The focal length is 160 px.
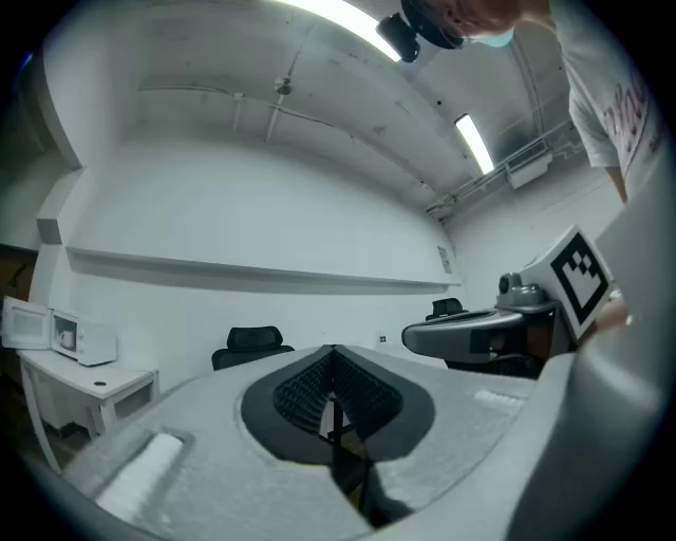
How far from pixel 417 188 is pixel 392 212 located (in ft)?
3.07

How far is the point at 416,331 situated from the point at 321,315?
4.284ft

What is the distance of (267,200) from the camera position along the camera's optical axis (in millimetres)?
1302

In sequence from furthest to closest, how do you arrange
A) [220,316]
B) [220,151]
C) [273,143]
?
[273,143], [220,151], [220,316]

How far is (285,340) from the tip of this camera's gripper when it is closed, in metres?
1.22

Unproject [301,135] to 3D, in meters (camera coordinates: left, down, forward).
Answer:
(0.432, -1.645, 1.622)

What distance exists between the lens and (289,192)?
4.773 feet

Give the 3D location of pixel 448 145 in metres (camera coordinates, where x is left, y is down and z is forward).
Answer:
(-1.793, -1.967, 1.856)

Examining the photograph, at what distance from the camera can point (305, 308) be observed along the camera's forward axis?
4.311ft

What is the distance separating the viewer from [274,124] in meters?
1.33

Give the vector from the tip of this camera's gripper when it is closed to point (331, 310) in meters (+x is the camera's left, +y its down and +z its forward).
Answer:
(0.056, 0.335, 1.319)

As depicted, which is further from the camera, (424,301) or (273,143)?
(424,301)

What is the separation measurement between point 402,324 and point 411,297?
45.3 cm

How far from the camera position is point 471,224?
295.5 centimetres

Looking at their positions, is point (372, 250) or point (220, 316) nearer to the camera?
point (220, 316)

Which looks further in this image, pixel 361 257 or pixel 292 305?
pixel 361 257

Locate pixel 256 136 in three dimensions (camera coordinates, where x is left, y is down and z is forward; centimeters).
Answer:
(96.5, -158.1, 147.4)

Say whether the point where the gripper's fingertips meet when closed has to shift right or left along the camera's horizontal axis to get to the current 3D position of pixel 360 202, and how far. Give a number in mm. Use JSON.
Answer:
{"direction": "right", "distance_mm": 311}

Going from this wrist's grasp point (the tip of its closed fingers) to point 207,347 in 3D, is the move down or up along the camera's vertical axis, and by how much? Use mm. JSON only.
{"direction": "down", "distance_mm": 492}

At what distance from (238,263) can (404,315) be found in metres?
1.89

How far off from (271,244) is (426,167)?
2824 millimetres

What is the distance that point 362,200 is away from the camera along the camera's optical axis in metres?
2.03

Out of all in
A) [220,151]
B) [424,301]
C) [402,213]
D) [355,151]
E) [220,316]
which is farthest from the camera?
[402,213]

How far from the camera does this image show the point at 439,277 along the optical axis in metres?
2.49

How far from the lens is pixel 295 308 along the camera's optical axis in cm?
127.1

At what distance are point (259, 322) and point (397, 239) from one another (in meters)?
1.96

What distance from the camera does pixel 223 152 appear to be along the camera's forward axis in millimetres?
1195
